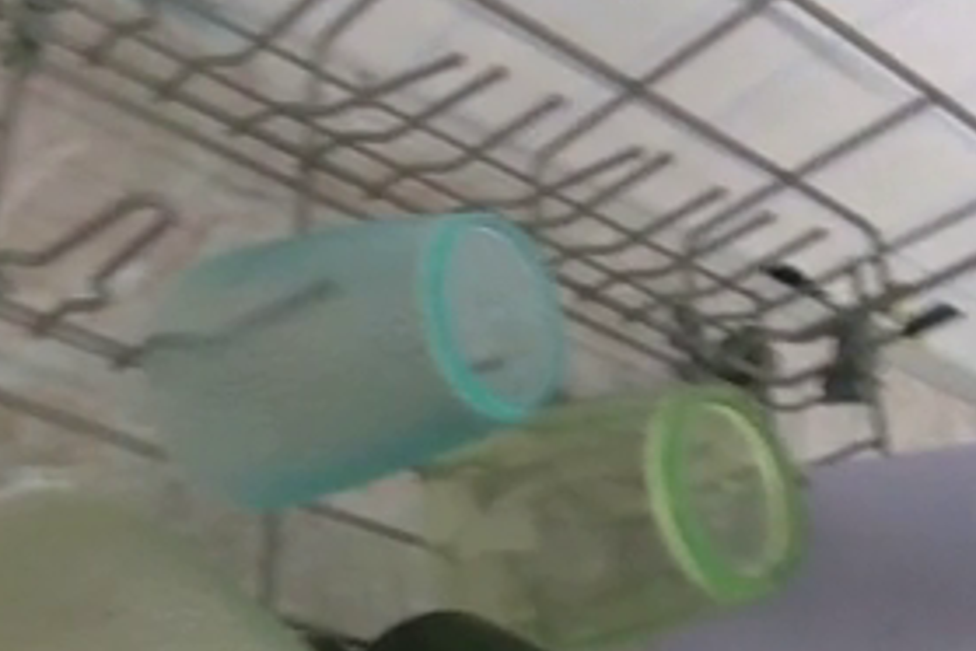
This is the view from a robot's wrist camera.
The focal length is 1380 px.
Question: Which way, left or right in the camera's view, would the green-rimmed cup near (627, 516) move if kicked on the side turned toward the lavender cup near (890, 575)?
Answer: Left.

Question: If a robot asked for the item further left, in the camera's view, chose wrongly, which did it take, the lavender cup near (890, 575) or the green-rimmed cup near (627, 516)?
Answer: The lavender cup.

